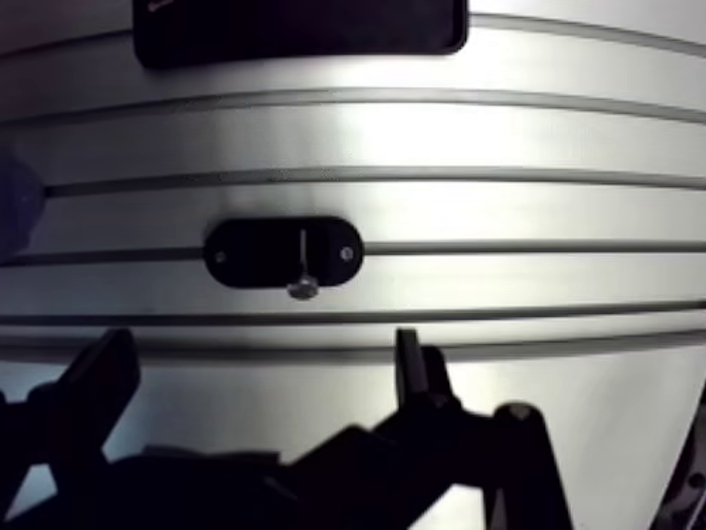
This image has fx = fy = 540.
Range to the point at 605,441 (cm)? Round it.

Looks like 40 cm.

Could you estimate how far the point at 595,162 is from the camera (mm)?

335 mm or so.

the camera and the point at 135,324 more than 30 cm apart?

Yes

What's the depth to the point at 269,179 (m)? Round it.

The point at 269,179 sits about 0.34 m away.

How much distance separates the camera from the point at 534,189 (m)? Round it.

I'd say 0.34 m.

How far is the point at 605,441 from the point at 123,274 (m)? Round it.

My estimate is 0.40 m.

